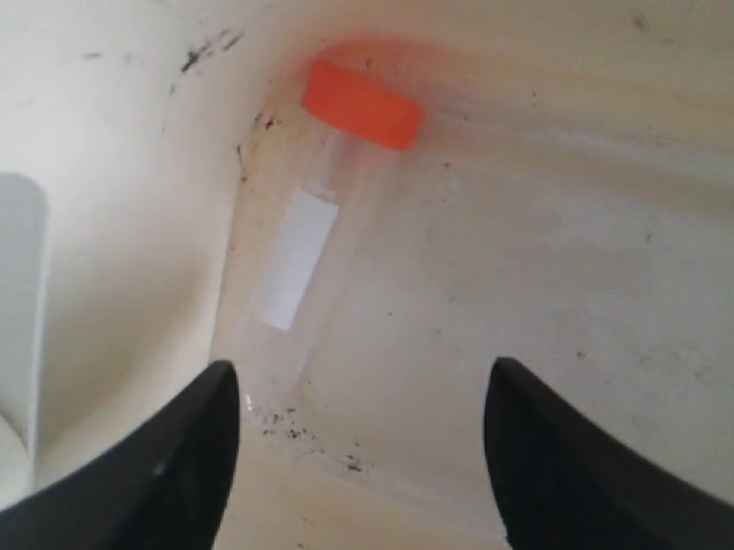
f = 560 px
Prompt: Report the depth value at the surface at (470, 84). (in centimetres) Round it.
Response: 17 cm

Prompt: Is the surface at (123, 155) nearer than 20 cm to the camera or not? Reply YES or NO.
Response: YES

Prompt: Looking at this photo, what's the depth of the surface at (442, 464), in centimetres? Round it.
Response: 20 cm

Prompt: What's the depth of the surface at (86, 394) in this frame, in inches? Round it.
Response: 5 in

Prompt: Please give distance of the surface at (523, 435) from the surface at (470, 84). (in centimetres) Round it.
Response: 11 cm

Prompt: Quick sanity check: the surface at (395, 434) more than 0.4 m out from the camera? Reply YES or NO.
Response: NO

